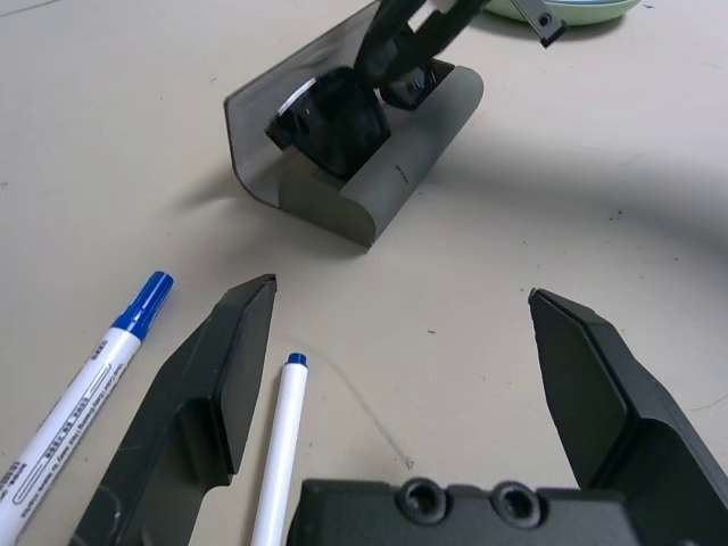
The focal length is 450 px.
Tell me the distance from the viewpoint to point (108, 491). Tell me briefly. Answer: 63 millimetres from the camera.
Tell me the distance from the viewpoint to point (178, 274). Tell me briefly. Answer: 207 millimetres from the camera.
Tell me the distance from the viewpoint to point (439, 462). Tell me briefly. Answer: 160 millimetres from the camera.
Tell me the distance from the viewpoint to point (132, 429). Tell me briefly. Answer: 72 millimetres from the camera.
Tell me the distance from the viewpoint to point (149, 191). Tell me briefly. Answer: 241 millimetres from the camera.
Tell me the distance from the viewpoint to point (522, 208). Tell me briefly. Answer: 243 millimetres from the camera.
